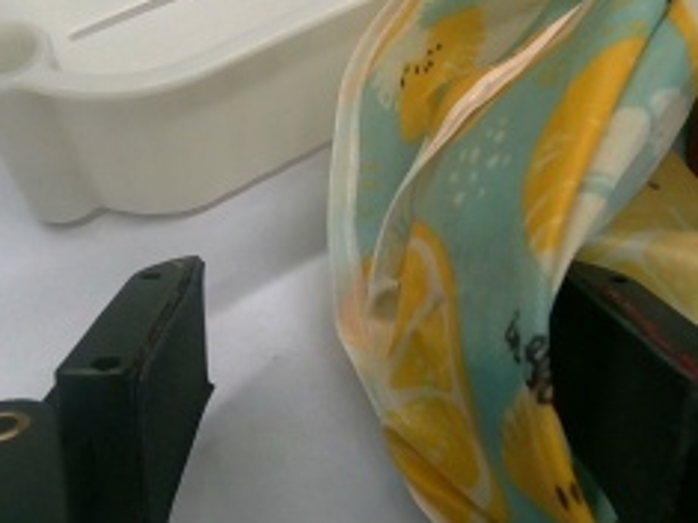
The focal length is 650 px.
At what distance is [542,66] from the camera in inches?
3.26

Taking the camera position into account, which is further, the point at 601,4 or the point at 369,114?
the point at 369,114

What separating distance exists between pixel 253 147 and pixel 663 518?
0.094 meters

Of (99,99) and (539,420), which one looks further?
(99,99)

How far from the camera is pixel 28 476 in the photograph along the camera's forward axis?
5.4cm

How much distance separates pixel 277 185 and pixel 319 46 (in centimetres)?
3.3

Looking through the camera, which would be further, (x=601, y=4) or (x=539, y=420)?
(x=601, y=4)

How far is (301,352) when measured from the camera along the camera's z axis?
0.117 m

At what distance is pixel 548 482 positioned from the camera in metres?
0.065

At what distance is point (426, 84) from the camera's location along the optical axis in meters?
0.117

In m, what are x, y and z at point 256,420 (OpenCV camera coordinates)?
(-0.016, 0.027, 0.109)

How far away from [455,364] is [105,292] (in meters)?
0.075

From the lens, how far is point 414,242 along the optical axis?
8.5 centimetres

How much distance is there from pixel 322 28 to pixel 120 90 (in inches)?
1.47

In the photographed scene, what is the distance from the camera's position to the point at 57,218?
0.416ft

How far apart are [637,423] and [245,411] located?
63mm

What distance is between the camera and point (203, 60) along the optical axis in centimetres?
10.5

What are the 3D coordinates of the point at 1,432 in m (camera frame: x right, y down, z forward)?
(-0.034, 0.017, 0.060)

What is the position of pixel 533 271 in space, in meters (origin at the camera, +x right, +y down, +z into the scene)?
(0.017, 0.001, 0.063)

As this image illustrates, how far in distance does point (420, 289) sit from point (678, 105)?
3.7 cm

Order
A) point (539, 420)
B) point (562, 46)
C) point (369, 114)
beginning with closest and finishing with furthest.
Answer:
point (539, 420) → point (562, 46) → point (369, 114)

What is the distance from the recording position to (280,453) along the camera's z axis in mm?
106

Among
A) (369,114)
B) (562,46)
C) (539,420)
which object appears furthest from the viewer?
(369,114)
